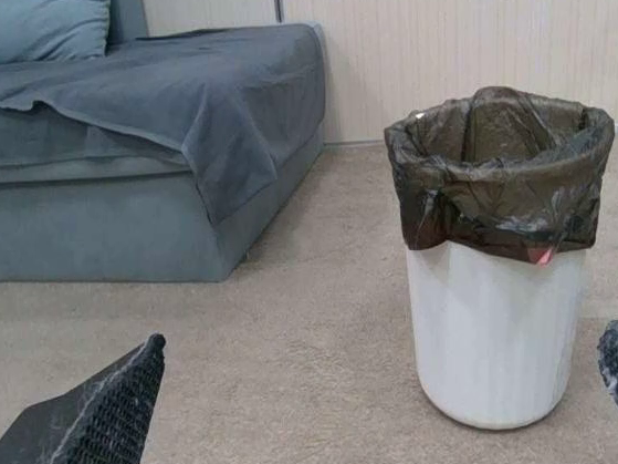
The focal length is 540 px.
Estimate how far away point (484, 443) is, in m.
0.542
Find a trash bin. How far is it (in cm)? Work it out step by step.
Position in the image: (515, 315)
Endpoints: (405, 242), (583, 274)
Size in pixels = √((583 - 405)² + (274 - 242)²) = 181 px
Real size ≈ 18.0 cm
Distance from the camera = focal length · real size / size in pixels = 540 · 18.0 / 181 = 53.7 cm
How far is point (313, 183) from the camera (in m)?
1.316
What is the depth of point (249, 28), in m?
1.399
